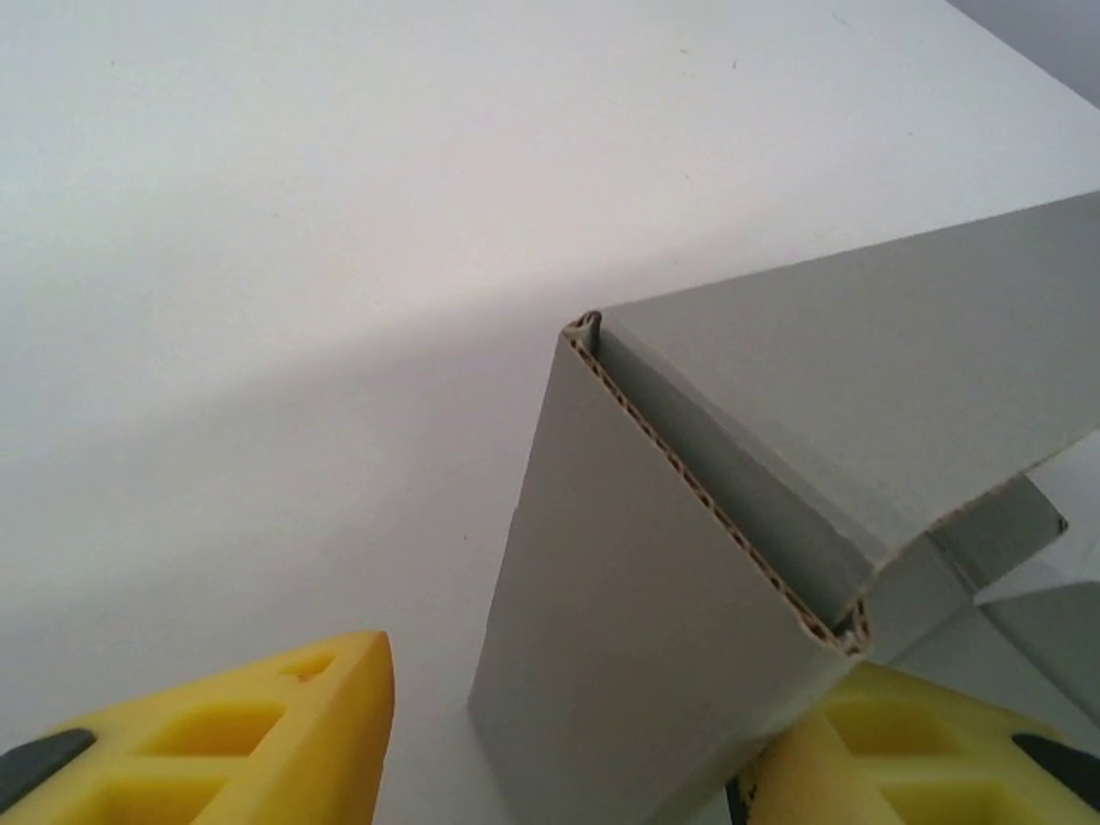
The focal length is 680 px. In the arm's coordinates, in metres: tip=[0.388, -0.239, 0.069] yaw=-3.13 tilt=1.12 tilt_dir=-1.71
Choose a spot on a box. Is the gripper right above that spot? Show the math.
Box: at (784, 454)
Spot straight below the gripper: (558, 662)
Gap right in the image ~ 0.005 m
Gap up in the image ~ 0.004 m
Image right, in the arm's axes = (cos(yaw), sin(yaw)) = (cos(-3.13), sin(-3.13)) = (-1.000, -0.012)
Image up, in the arm's axes = (-sin(yaw), cos(yaw)) = (0.012, -1.000)
Move = gap right * image right + gap up * image up = 0.005 * (-1.000, -0.012) + 0.004 * (0.012, -1.000) = (-0.005, -0.004) m
Target = tip + move = (0.388, -0.239) + (-0.005, -0.004) = (0.383, -0.243) m
Length of the move = sqrt((-0.005)**2 + (-0.004)**2) = 0.006 m
Lined up (within 0.02 m)? 0.006 < 0.02, so yes
